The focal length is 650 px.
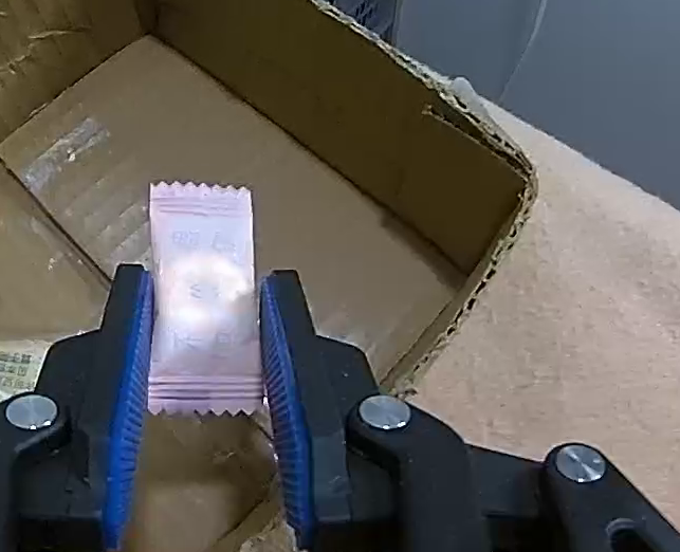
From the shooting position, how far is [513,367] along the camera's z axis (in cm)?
19.5

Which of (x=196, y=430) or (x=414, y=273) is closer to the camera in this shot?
(x=196, y=430)

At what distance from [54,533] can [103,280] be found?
0.452 feet

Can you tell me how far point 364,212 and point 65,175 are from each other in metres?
0.10

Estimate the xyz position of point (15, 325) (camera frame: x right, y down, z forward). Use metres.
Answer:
(-0.100, 0.019, 0.187)

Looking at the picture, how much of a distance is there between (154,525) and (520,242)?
14.0cm

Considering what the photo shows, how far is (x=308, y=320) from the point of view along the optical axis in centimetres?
10.8

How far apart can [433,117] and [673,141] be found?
654mm

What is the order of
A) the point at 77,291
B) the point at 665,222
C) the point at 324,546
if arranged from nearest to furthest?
the point at 324,546 < the point at 77,291 < the point at 665,222

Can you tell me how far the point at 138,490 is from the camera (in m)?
0.17

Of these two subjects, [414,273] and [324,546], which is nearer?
[324,546]

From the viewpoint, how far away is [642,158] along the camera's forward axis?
740mm

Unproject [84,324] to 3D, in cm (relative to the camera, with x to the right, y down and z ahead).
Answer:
(-7.7, 1.7, 18.9)

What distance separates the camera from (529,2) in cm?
65.6

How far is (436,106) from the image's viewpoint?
0.516 ft

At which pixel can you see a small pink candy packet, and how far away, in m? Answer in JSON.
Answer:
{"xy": [200, 297], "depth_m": 0.125}

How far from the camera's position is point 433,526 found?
0.225ft

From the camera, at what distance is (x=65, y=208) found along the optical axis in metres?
0.20
